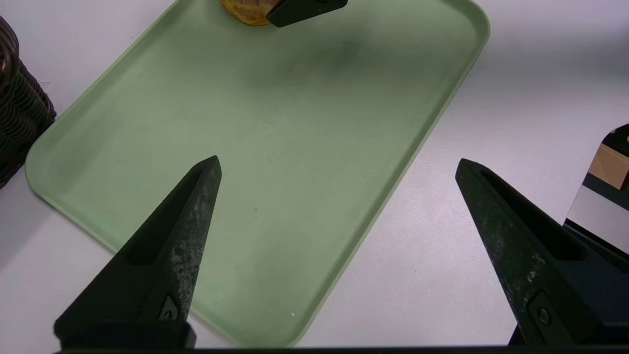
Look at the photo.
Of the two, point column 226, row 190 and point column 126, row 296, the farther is point column 226, row 190.
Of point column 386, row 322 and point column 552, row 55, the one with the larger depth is point column 552, row 55.
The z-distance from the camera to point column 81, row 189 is 263 millimeters.
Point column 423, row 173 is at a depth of 280 millimeters.
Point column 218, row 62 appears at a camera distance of 298 millimeters.
